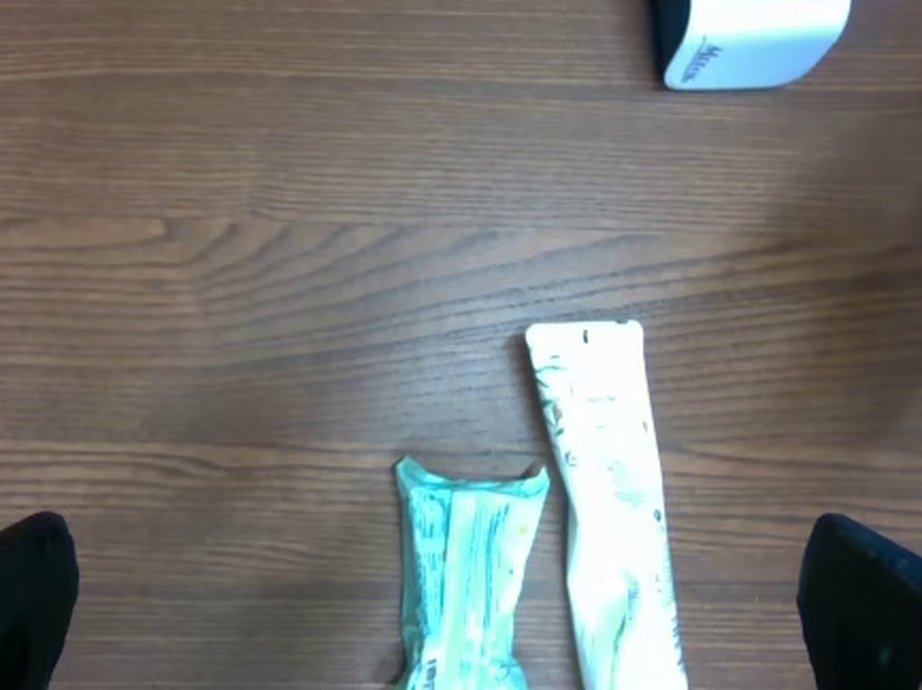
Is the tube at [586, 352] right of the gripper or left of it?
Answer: right
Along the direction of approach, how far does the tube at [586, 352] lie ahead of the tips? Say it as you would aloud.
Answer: twenty-four centimetres
